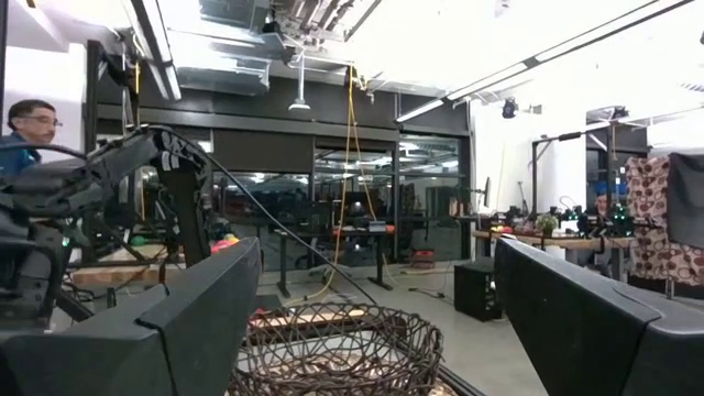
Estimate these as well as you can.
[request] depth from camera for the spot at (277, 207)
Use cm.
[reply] Depth: 463.6 cm.
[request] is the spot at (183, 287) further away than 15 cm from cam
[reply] no
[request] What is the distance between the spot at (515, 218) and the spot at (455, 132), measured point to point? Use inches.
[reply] My estimate is 83.0 in.
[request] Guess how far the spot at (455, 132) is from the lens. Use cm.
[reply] 555.1 cm or so.
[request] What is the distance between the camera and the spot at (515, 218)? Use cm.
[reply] I'd estimate 383.5 cm.
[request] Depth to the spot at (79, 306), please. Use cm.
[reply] About 62.4 cm.
